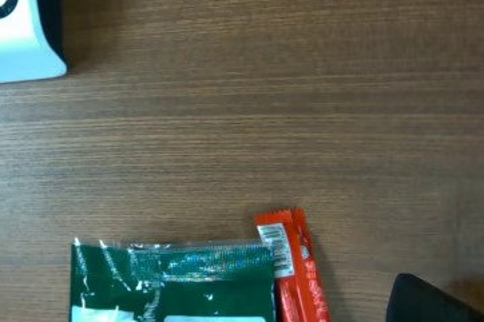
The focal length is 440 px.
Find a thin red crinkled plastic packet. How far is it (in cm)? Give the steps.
Location: (282, 227)
Edges: (279, 301), (322, 290)
Size in pixels = sqrt((322 - 279)^2 + (301 - 290)^2) = 44 px
Physical size: about 2.7 cm
Depth = focal length * physical size / size in pixels = 440 * 2.7 / 44 = 27.0 cm
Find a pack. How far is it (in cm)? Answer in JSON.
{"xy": [173, 303], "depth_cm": 26.0}
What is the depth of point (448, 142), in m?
0.27
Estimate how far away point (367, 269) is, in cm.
27.2
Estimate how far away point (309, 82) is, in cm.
28.6
